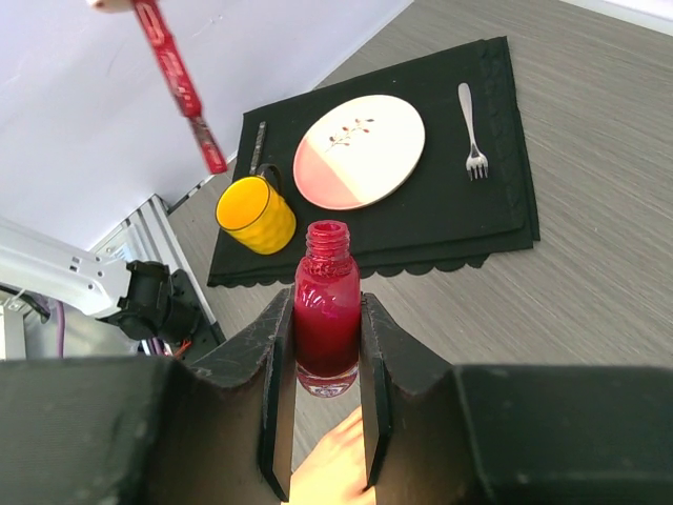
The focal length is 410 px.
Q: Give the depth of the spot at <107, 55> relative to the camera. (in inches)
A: 24.3
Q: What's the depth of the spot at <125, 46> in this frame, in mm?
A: 620
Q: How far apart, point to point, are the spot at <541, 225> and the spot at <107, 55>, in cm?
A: 65.7
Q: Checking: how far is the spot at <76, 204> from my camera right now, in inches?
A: 29.0
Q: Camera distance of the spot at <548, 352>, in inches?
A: 16.4
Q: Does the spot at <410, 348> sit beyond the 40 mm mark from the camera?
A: yes
